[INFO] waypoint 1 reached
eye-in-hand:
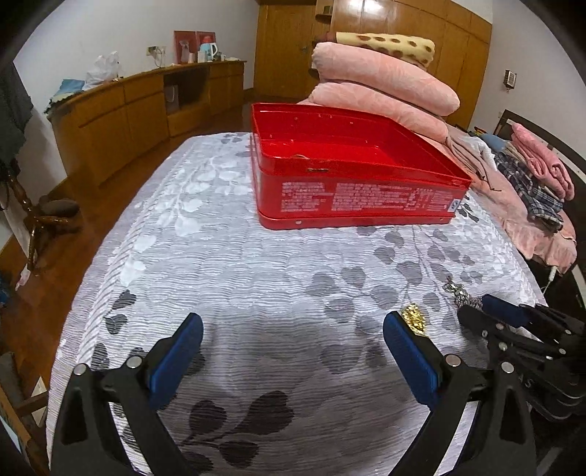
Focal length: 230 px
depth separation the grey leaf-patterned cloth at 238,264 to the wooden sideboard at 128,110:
774 millimetres
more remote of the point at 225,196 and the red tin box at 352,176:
The point at 225,196
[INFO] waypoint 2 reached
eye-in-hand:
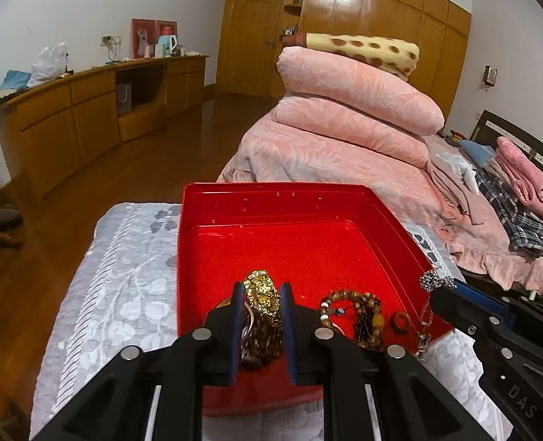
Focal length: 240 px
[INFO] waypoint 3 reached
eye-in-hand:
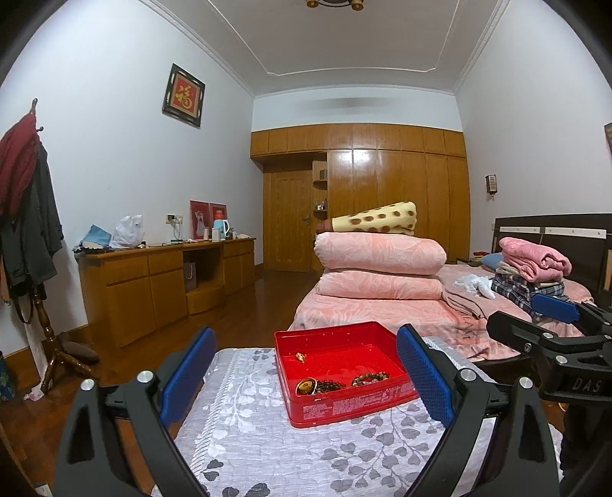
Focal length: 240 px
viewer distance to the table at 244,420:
291 millimetres
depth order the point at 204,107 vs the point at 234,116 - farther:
The point at 234,116
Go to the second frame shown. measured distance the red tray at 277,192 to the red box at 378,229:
146 millimetres
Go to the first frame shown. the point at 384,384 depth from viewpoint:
114 millimetres
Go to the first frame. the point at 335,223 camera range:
204 millimetres
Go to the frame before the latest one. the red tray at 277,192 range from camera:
293 millimetres
